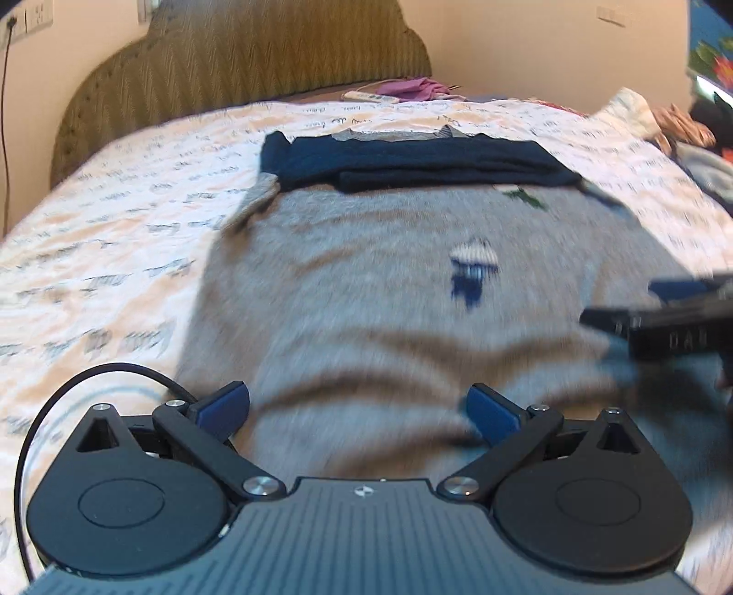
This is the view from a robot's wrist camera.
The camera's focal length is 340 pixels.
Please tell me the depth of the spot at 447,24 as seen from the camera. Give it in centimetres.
The depth is 157.4 cm.

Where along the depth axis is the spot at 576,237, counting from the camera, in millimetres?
About 252 mm.

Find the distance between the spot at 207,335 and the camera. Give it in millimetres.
Around 171 mm.

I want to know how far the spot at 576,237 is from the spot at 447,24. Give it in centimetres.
Somewhere around 222.8 cm.

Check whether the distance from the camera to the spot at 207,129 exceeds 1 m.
nope

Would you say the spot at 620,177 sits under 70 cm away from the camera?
yep

